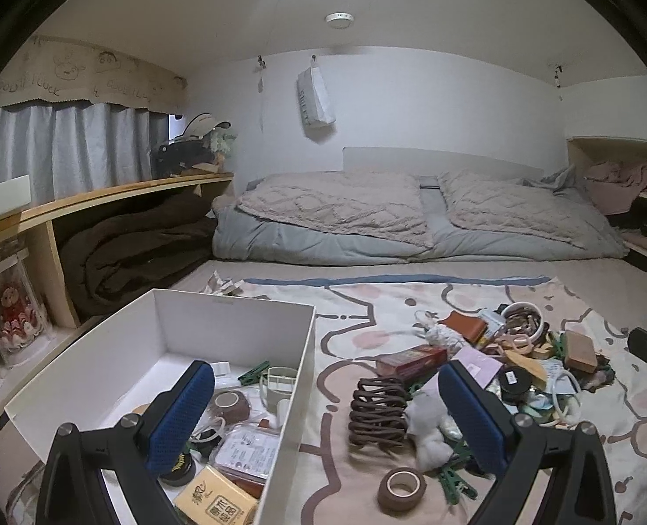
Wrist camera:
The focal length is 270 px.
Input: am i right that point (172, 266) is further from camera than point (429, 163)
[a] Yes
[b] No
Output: [b] No
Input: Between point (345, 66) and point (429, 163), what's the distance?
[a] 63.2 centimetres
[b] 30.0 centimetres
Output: [a] 63.2 centimetres
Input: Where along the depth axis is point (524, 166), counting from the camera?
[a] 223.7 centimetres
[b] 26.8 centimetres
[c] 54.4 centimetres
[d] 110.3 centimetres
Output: [d] 110.3 centimetres
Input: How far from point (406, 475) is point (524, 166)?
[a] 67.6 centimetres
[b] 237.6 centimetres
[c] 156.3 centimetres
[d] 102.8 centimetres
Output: [c] 156.3 centimetres
